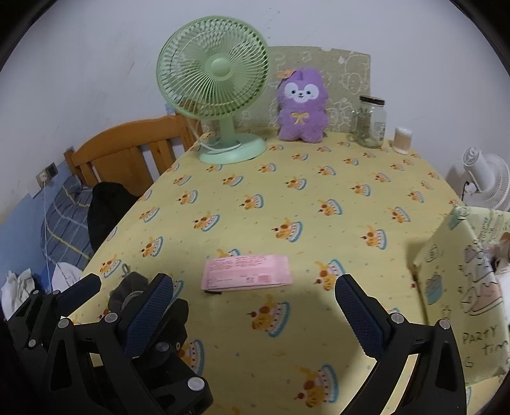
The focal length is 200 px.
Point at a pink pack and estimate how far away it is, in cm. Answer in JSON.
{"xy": [247, 276], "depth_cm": 19.2}
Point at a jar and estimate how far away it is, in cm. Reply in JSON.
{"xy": [372, 123], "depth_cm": 39.5}
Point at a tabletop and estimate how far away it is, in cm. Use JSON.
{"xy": [318, 178], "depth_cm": 33.6}
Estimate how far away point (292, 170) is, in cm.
36.5
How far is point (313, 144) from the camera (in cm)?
46.7
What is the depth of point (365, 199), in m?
0.28
